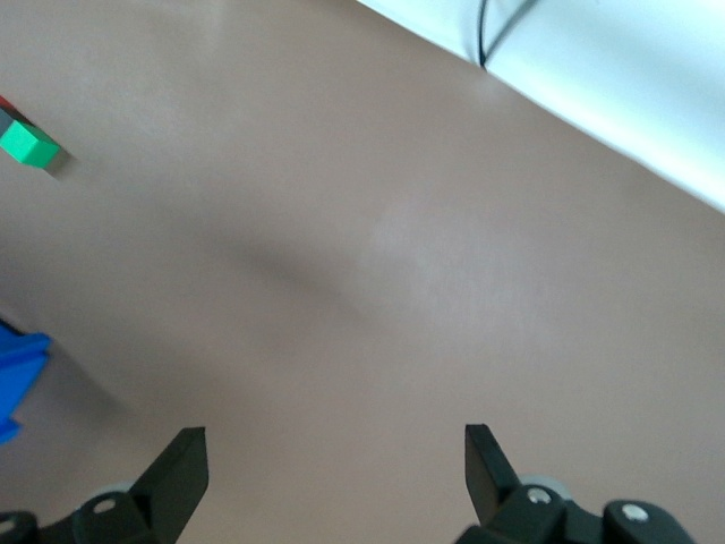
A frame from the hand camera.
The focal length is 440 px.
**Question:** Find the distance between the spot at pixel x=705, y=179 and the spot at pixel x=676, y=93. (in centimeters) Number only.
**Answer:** 10.5

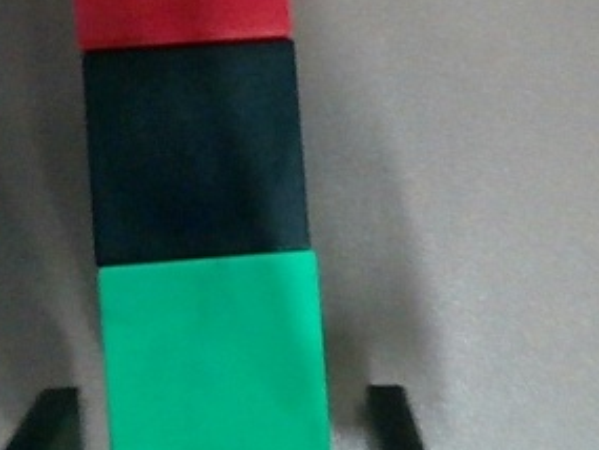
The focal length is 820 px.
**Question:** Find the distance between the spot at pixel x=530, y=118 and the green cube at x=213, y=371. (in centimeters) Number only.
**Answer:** 8.7

